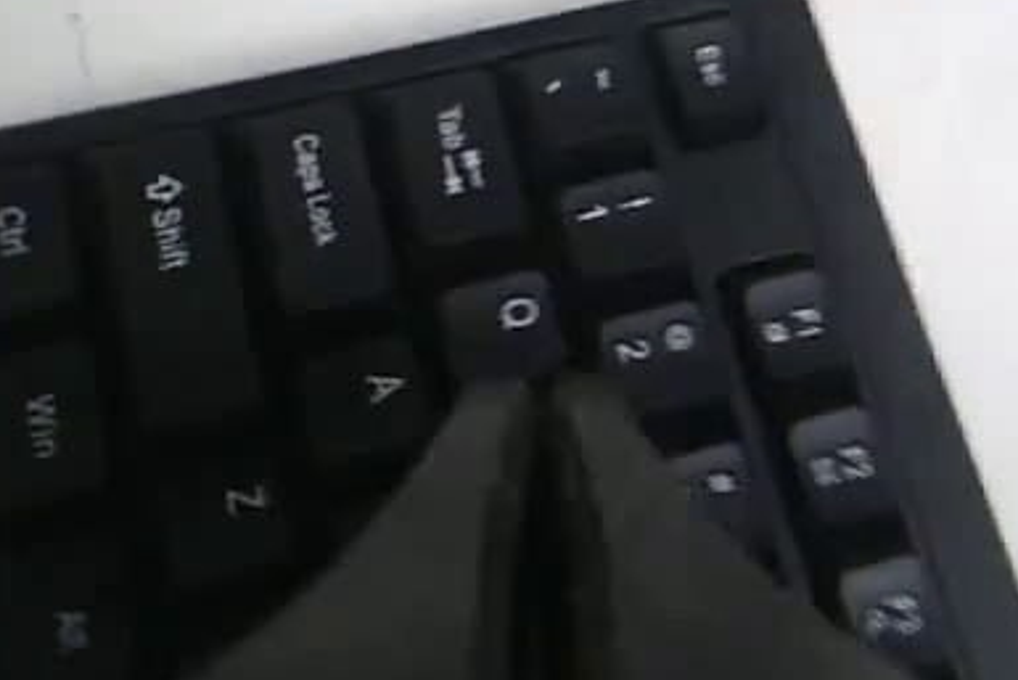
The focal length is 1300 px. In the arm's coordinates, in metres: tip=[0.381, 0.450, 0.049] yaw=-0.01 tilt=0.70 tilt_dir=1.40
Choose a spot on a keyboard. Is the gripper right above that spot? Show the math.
Keyboard: pixel (133, 350)
Spot straight below the gripper: (459, 560)
Error right in the picture ≈ -0.043 m
Error up in the picture ≈ 0.024 m
Picture right, in the arm's axes = (cos(yaw), sin(yaw)) = (cos(-0.01), sin(-0.01)) = (1.000, -0.010)
Picture up, in the arm's axes = (-sin(yaw), cos(yaw)) = (0.010, 1.000)
Move = error right · picture right + error up · picture up = -0.043 · (1.000, -0.010) + 0.024 · (0.010, 1.000) = (-0.043, 0.024) m
New position = tip + move = (0.381, 0.450) + (-0.043, 0.024) = (0.338, 0.474) m
Length of the move = √((-0.043)² + 0.024²) = 0.049 m
Lined up (within 0.02 m)? 0.049 ≥ 0.02, so no
